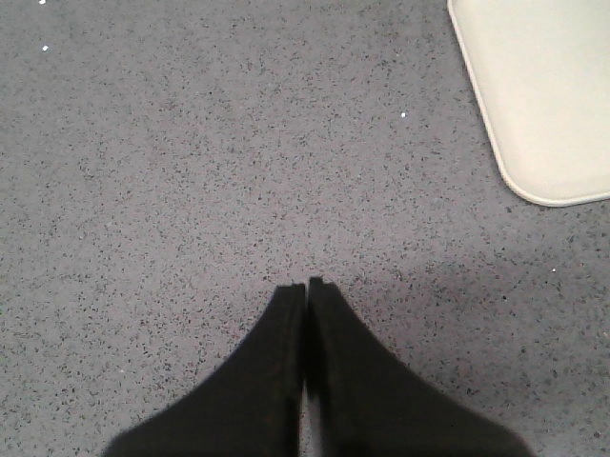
Q: From where this photo was taken, how far away is pixel column 344, row 416? I need it in cm.
A: 6.4 cm
Q: Of the two, pixel column 43, row 420 and pixel column 287, row 64, which one is farther back?
A: Pixel column 287, row 64
Q: Taking depth into account, what's the distance between pixel column 43, row 420 and pixel column 525, row 89? I need it in cm.
A: 43.0 cm
Q: how far is pixel column 153, row 103 from pixel column 344, row 416 in real life
I need it in cm.
A: 42.3 cm
Q: Compute the norm of the vector from pixel column 287, row 64 to pixel column 556, row 142. I need it in cm.
A: 22.8 cm
Q: What is the distance between the camera and pixel column 153, row 103? I need it in cm.
A: 44.0 cm
